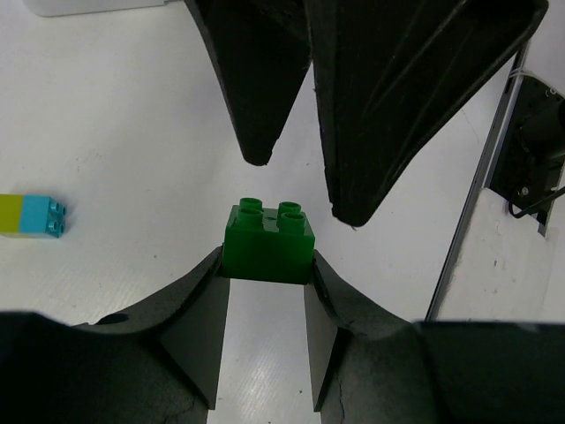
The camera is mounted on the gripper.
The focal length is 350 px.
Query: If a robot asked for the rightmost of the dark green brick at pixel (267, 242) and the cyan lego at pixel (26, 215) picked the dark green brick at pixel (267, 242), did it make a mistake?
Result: No.
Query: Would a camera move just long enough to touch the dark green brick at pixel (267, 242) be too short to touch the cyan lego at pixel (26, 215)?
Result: Yes.
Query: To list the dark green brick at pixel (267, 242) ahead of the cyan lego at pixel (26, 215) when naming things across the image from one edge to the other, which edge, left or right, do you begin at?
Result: Right.
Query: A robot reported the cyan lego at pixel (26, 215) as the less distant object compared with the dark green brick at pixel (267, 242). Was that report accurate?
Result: No.
